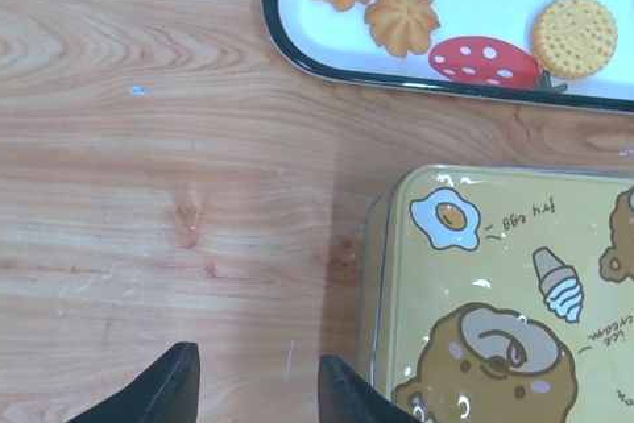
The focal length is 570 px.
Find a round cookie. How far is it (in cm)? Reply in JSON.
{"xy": [572, 27], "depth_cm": 32.6}
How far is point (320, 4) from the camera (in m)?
0.327
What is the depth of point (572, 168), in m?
0.336
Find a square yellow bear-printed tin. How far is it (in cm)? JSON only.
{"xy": [562, 283], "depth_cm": 26.8}
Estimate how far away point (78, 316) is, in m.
0.317
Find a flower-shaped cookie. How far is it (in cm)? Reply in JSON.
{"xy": [402, 20], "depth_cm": 32.8}
